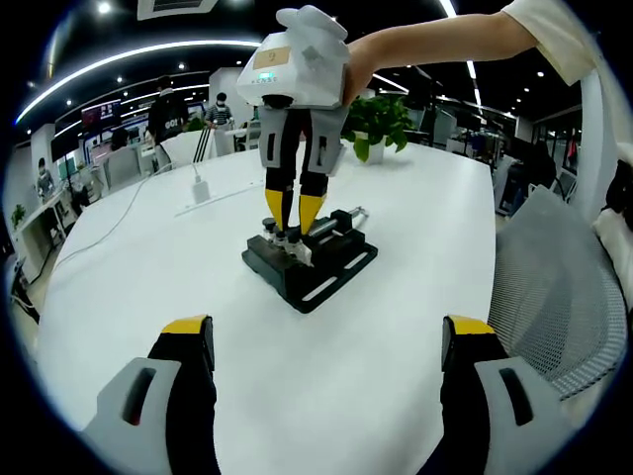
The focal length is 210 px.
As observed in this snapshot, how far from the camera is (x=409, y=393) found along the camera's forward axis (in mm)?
128

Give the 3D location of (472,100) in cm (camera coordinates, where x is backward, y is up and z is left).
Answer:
(-369.4, 345.2, -391.7)

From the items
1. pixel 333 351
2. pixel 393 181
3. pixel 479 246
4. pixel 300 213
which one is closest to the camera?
pixel 333 351

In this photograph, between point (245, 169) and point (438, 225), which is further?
point (245, 169)

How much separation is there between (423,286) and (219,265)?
27.9 cm

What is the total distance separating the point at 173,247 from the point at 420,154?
52.84 inches

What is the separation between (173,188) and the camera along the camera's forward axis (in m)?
0.567

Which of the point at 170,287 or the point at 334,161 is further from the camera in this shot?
the point at 170,287

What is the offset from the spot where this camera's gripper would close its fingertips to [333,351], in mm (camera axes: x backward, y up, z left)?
(-54, -53, -5)

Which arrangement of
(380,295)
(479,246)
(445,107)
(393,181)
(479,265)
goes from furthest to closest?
(445,107)
(393,181)
(479,246)
(479,265)
(380,295)

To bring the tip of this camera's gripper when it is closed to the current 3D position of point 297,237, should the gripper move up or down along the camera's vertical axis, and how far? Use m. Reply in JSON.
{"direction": "up", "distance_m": 0.052}

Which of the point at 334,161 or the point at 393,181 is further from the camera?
the point at 393,181

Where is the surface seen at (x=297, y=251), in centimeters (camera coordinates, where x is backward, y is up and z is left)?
(-22.7, -2.3, 3.0)

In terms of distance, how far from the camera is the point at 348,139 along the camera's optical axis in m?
0.753

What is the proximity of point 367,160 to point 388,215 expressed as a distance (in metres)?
0.451

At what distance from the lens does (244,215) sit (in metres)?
0.400

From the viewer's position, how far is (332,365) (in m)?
0.158

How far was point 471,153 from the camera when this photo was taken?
3597mm

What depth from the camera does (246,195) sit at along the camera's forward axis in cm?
49.0

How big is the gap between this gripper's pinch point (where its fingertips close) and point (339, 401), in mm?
80

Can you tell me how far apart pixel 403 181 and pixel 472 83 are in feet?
18.815

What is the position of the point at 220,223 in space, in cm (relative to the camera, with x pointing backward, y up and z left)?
(-37.1, 1.5, 20.2)

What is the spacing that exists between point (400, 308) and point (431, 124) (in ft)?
7.401

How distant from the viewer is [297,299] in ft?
0.716

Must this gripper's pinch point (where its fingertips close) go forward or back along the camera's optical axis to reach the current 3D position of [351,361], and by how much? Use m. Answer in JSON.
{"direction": "forward", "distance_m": 0.046}

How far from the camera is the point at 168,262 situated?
0.260 m

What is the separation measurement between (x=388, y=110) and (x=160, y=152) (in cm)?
107.3
